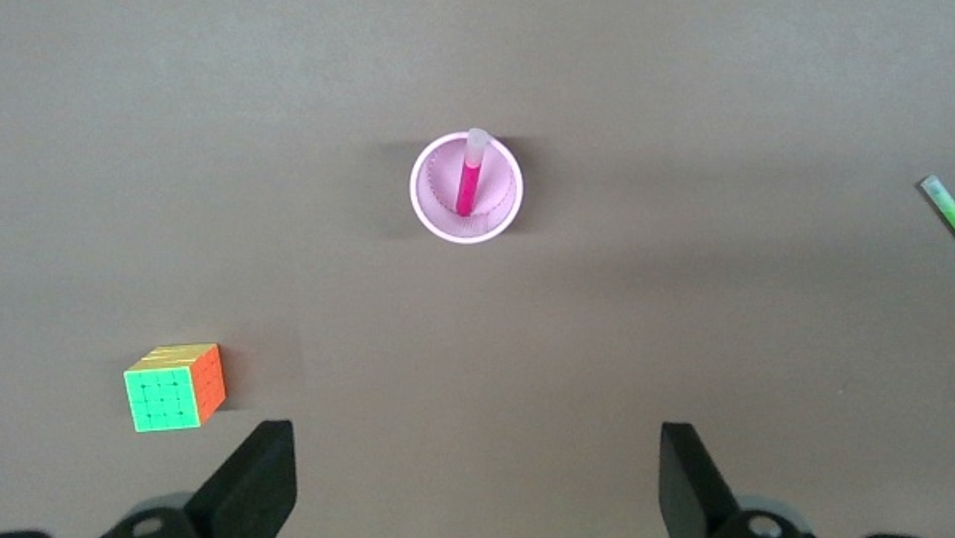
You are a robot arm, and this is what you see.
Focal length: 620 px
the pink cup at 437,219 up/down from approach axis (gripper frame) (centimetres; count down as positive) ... -3.4
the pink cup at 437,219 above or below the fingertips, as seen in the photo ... above
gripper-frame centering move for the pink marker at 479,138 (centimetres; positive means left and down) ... [2.1, -10.1]
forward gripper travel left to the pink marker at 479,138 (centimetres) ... 33.3
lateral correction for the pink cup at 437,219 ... left
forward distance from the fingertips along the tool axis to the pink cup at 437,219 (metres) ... 0.380
